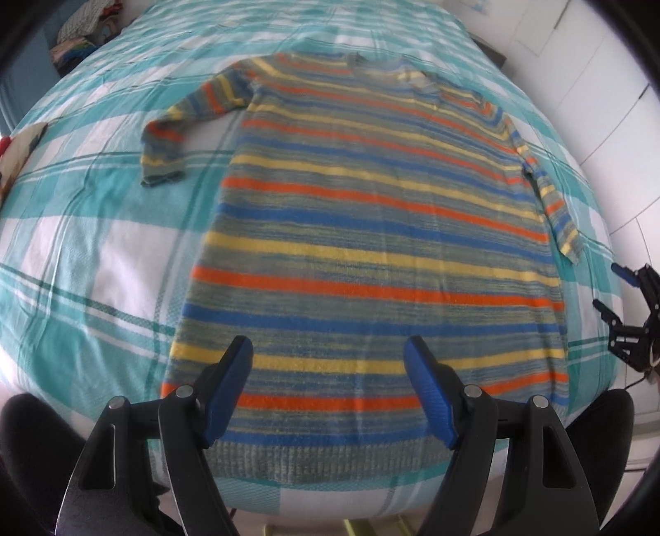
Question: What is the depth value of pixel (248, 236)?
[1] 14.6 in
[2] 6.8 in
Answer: [2]

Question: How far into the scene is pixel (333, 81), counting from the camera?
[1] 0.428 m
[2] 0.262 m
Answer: [2]

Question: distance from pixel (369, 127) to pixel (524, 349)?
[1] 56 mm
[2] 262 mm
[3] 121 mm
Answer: [2]

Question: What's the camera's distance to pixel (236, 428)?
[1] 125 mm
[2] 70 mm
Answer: [1]

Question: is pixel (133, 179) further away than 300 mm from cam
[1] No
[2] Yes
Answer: [1]

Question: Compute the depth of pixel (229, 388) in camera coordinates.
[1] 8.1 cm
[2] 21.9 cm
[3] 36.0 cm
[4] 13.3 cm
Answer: [1]

